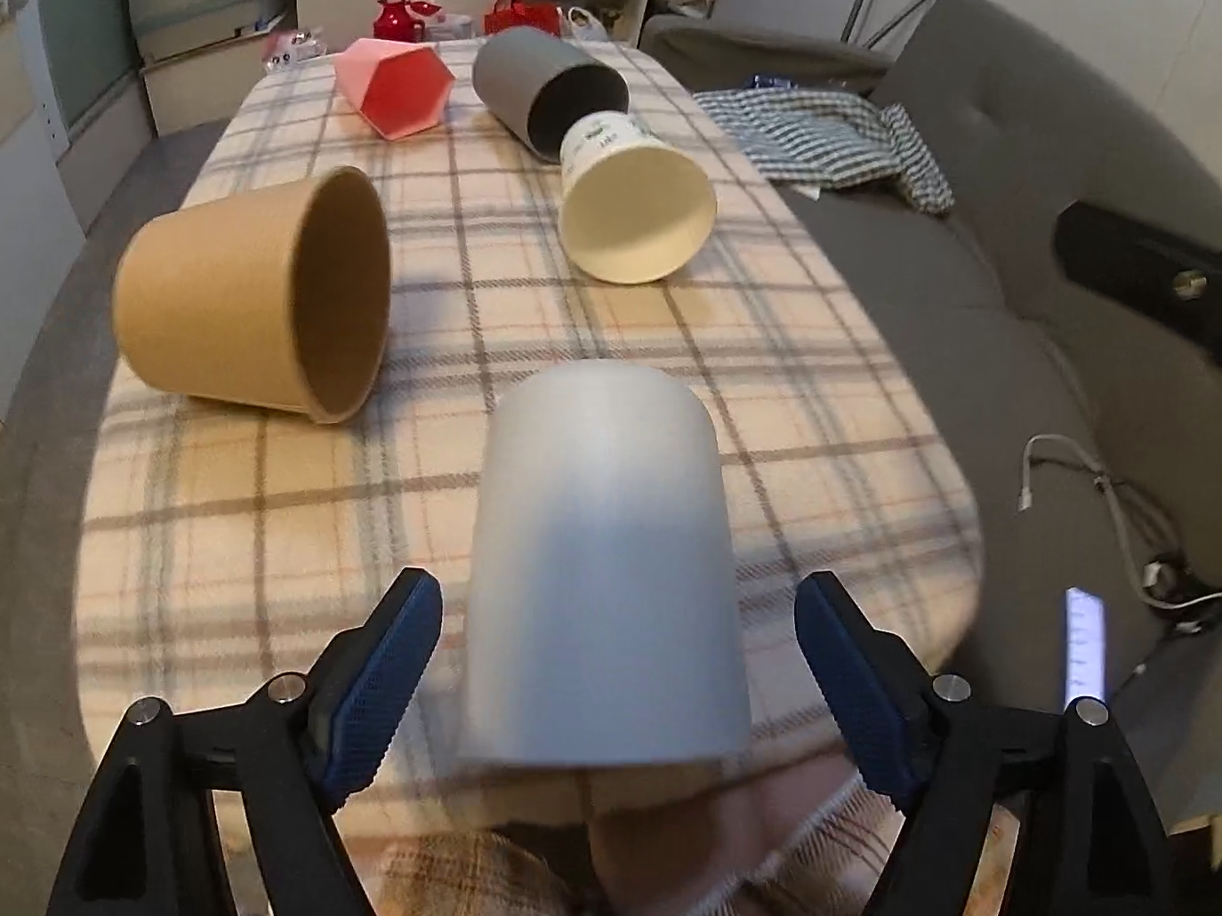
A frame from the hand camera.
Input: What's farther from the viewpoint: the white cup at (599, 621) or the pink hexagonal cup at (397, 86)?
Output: The pink hexagonal cup.
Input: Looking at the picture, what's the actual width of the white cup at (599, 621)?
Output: About 6.3 centimetres.
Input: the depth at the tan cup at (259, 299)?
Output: About 12.9 centimetres.
